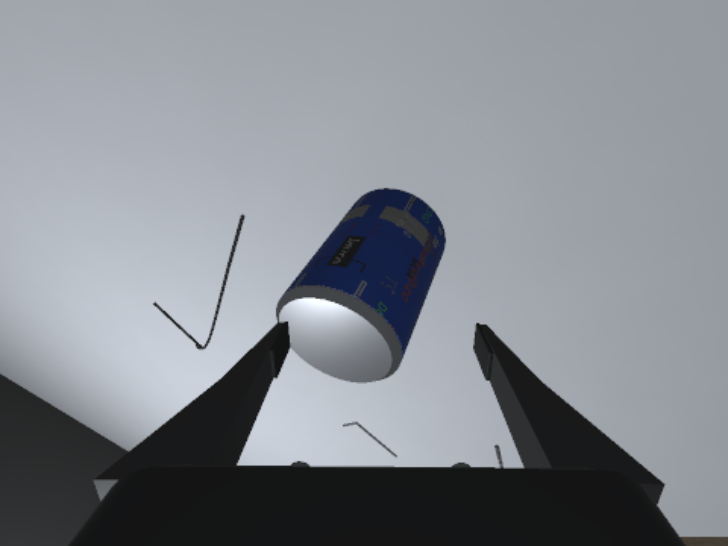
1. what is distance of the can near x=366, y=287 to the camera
7.5 in
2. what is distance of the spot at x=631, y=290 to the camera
9.5 in
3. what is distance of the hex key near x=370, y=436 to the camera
20.1 in
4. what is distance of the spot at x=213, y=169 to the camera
12.4 in
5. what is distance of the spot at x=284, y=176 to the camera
11.5 in
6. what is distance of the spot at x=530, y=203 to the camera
9.1 in
